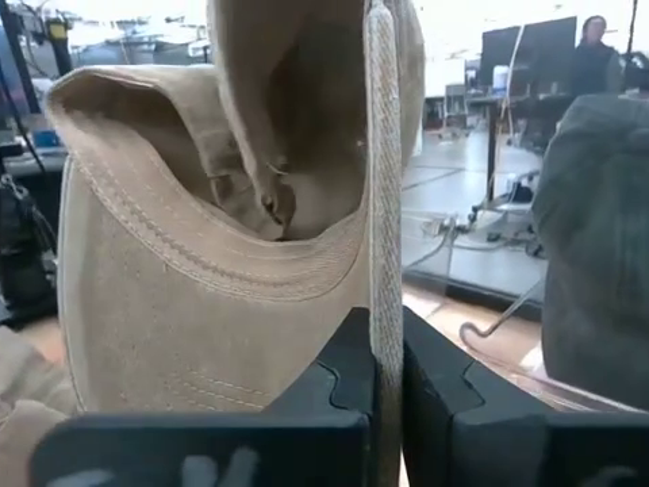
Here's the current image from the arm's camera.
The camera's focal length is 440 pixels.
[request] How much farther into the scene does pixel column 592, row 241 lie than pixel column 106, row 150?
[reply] Roughly 0.120 m farther from the camera.
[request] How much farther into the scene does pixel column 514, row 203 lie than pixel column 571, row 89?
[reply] Roughly 0.479 m farther from the camera.
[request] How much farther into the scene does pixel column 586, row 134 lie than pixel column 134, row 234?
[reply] Roughly 0.138 m farther from the camera.
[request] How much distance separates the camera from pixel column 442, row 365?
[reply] The camera is 0.072 m from pixel column 442, row 365.
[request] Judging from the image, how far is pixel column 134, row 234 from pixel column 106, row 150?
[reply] They're about 0.037 m apart.
